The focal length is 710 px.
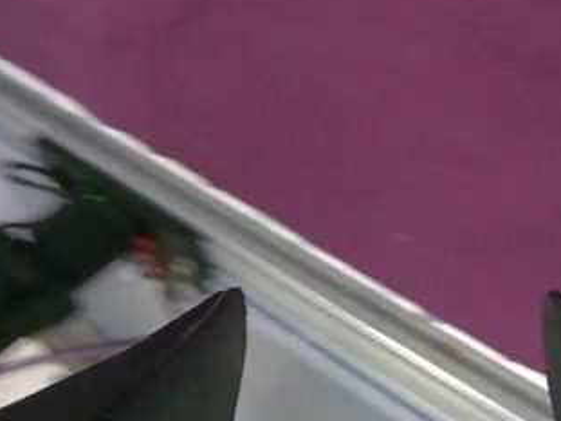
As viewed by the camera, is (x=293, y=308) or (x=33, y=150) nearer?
(x=293, y=308)

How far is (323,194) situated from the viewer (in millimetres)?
352

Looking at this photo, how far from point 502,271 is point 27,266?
344mm

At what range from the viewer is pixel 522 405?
350 millimetres

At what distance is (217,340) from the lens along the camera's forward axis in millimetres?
126

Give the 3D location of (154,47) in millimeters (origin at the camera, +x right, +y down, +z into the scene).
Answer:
(-63, -84, 382)

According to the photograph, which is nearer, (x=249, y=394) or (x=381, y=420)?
(x=381, y=420)

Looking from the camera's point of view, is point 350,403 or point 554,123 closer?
point 554,123

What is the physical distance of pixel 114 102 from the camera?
466mm

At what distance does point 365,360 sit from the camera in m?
0.450

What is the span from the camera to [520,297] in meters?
0.289

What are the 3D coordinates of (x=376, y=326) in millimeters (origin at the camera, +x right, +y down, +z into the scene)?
(56, 67, 411)

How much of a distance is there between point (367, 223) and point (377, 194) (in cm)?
2.5

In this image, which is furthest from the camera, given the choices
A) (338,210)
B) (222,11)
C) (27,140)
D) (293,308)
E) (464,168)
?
(27,140)

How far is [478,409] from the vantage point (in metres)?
0.382

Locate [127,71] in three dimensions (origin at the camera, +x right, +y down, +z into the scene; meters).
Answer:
(-0.085, -0.079, 0.424)

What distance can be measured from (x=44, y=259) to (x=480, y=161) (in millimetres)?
364

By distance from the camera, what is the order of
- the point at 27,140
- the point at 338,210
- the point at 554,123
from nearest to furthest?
the point at 554,123, the point at 338,210, the point at 27,140

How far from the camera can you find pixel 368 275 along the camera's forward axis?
369mm

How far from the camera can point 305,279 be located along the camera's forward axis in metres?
0.441

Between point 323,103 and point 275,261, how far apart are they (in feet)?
0.571

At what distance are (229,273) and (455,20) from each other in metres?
0.331

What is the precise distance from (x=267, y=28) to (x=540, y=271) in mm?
150
